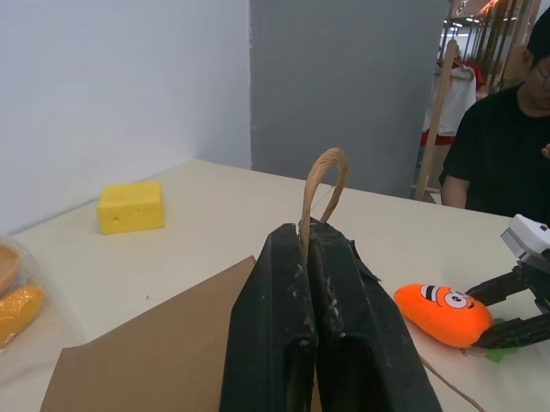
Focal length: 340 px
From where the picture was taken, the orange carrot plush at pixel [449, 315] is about 32.9 centimetres away.
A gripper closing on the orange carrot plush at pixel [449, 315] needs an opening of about 5.0 centimetres.
